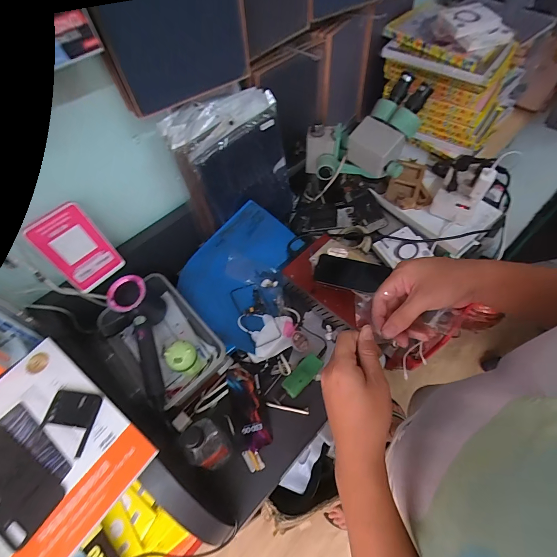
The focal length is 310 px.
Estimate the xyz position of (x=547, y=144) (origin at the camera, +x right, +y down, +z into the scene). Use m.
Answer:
(0.894, -0.446, 1.046)

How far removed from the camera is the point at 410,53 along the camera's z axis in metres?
0.839

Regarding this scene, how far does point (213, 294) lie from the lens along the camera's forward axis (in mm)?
718

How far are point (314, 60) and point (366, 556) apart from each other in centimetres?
91.1

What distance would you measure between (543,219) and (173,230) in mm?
1551

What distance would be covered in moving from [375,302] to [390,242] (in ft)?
1.441

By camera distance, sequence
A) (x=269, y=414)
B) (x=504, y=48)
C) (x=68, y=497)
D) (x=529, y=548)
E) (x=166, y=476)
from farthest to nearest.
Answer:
(x=504, y=48) > (x=269, y=414) > (x=166, y=476) > (x=68, y=497) > (x=529, y=548)

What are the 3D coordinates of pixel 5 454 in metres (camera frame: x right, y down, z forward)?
(-0.367, 0.236, 0.423)

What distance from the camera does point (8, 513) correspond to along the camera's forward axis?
385mm

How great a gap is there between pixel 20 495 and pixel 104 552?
0.417m

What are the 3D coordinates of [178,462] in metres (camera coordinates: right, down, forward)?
(-0.179, 0.329, 0.561)

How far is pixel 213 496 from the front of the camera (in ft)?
1.879

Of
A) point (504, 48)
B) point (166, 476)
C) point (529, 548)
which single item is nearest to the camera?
point (529, 548)

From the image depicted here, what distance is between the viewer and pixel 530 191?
4.062ft

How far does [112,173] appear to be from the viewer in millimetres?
630

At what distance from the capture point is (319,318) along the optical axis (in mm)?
762

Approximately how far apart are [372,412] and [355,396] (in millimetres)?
24

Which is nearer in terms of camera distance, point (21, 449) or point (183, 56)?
point (21, 449)

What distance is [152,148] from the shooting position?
0.621 meters

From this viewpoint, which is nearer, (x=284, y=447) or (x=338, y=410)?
(x=338, y=410)

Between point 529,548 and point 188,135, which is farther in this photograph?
point 188,135

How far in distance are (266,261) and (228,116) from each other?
351 mm

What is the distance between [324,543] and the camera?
1144 millimetres
